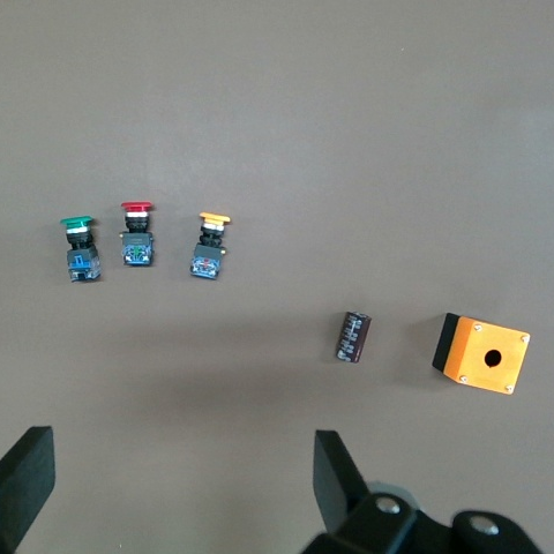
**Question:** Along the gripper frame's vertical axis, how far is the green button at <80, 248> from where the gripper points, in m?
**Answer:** up: 0.052m

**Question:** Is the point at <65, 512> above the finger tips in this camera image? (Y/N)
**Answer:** N

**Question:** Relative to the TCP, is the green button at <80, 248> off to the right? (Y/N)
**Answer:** N

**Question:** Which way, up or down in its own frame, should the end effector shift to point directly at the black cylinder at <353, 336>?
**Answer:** down

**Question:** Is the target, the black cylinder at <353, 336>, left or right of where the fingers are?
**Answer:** right

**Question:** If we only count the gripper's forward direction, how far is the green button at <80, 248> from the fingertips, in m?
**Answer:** 0.396m

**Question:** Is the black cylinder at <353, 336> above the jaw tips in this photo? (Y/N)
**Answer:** Y

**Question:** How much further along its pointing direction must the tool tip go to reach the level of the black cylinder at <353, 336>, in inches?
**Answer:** 15.5in

